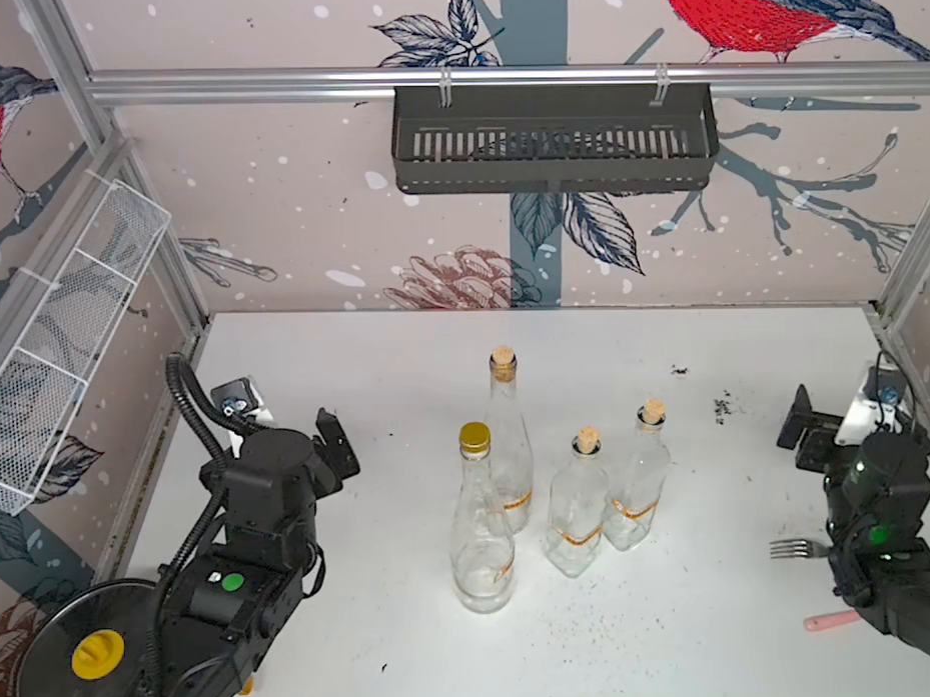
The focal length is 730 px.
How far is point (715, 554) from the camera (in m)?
0.949
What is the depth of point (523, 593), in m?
0.922
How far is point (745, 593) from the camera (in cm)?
93.1
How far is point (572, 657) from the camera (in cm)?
86.4
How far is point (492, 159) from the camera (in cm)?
106.8
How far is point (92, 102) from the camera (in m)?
0.942
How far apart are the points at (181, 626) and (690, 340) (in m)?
0.912
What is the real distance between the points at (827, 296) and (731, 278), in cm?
18.6
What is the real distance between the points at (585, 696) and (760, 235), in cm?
74.7
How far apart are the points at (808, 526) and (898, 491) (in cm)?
36.5
